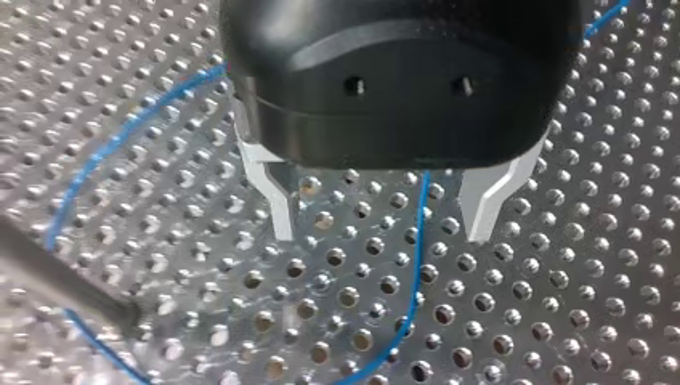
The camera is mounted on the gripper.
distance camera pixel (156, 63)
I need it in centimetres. around 27.2 cm
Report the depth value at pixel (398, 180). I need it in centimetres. around 25.3 cm
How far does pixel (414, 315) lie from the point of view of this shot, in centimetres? around 22.4 cm
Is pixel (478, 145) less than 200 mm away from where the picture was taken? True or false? true
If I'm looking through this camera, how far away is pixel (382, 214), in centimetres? around 24.4 cm
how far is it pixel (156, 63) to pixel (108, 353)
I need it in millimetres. around 156 mm
